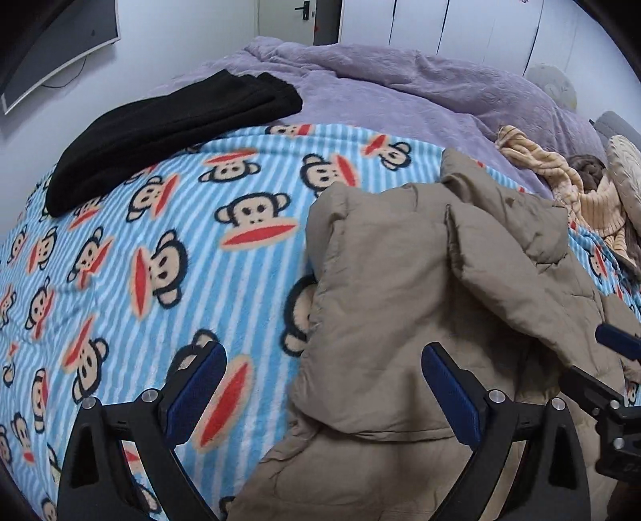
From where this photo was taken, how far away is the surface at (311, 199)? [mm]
about 264 millimetres
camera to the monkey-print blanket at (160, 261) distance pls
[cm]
about 19.7 centimetres
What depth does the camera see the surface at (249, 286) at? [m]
about 0.198 metres
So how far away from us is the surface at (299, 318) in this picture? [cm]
about 19.2 centimetres
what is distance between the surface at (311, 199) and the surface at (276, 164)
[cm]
about 8.0 centimetres
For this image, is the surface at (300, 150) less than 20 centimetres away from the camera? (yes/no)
no
